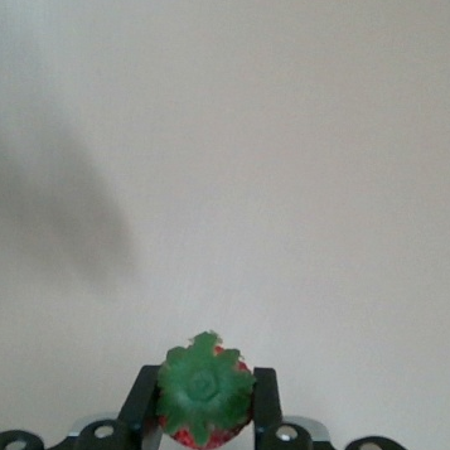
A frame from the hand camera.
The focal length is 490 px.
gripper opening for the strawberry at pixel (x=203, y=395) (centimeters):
2.9
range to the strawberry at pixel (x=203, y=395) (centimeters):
13.6
